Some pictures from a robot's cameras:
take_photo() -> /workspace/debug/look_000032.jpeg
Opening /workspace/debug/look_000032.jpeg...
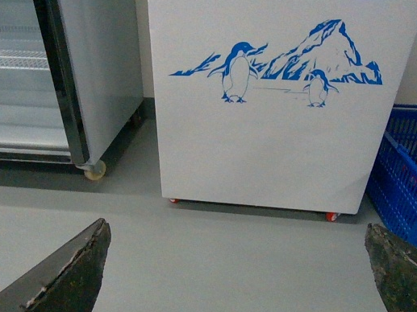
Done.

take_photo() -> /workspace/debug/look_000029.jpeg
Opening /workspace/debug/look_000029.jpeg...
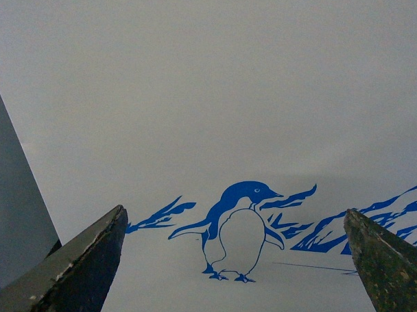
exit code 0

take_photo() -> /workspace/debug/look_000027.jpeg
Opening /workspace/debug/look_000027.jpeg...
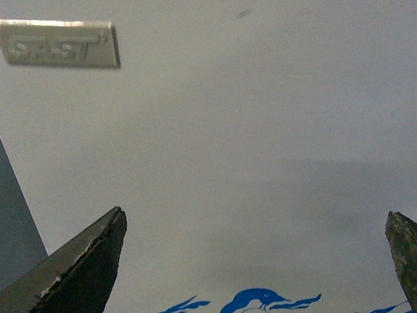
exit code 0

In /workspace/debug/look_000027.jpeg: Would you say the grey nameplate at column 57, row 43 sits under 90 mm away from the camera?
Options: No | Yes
No
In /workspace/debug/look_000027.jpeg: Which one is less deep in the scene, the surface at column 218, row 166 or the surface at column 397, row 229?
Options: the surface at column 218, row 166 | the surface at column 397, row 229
the surface at column 397, row 229
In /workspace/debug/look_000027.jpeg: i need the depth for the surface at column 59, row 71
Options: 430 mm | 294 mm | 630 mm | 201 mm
201 mm
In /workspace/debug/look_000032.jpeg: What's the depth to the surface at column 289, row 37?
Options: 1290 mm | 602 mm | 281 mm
602 mm
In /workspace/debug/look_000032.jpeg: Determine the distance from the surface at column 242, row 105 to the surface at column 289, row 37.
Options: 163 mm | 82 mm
163 mm
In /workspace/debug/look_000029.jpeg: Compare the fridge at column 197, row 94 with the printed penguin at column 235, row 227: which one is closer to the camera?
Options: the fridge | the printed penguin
the fridge
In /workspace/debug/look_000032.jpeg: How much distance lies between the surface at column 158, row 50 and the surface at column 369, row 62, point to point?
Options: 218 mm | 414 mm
414 mm
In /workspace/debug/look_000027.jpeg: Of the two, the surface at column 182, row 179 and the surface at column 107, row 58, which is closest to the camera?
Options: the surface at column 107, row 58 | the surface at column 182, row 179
the surface at column 107, row 58
